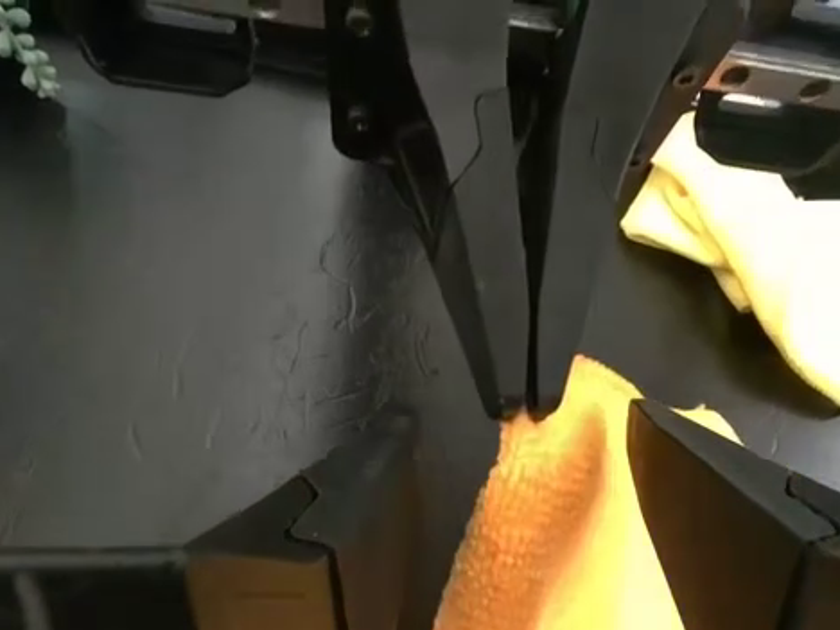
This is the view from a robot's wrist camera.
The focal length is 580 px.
In 3D, how far are the fingertips from the yellow towel at (787, 248)? 25.4 cm
